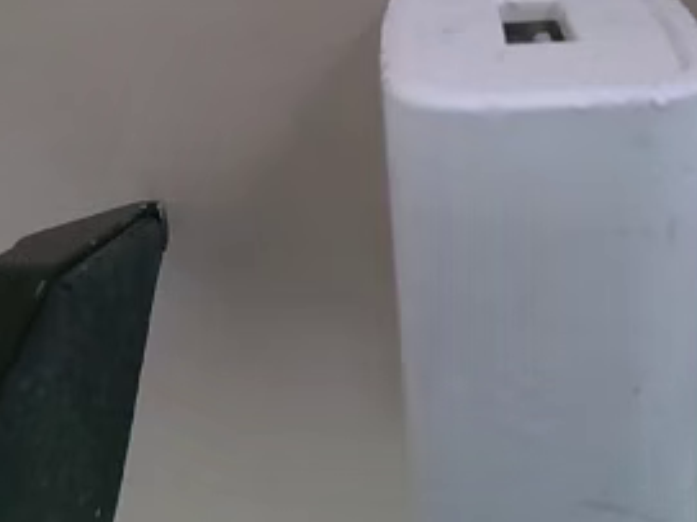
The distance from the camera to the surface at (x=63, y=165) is 0.105 m.
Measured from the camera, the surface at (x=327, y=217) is 0.105 m away.
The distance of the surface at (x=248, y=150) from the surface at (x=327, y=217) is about 0.011 m.
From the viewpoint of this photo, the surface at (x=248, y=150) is 0.102 m away.
